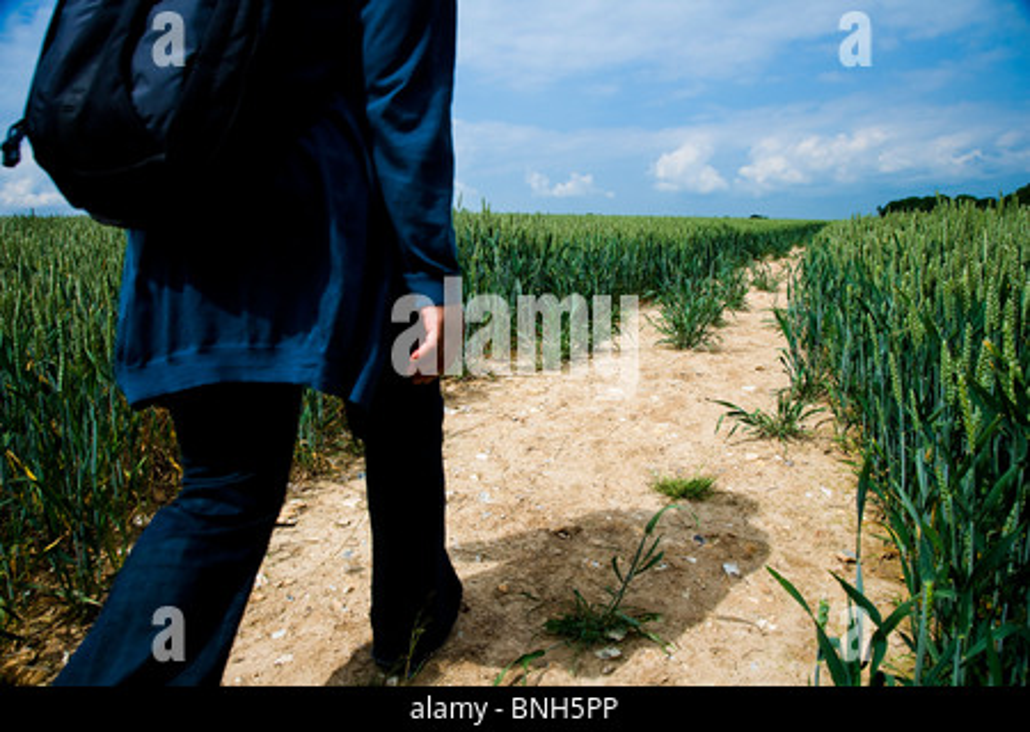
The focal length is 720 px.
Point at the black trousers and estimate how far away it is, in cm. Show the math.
Pixel: (239, 527)
Opposite edges: (56, 682), (440, 454)
Size in the image = √((440 - 56)² + (682 - 454)²) = 447 px
True size ≈ 82.0 cm
Distance = focal length · true size / size in the image = 720 · 82.0 / 447 = 132.1 cm
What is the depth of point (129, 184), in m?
1.153
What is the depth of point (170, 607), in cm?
127.0
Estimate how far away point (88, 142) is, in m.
1.133
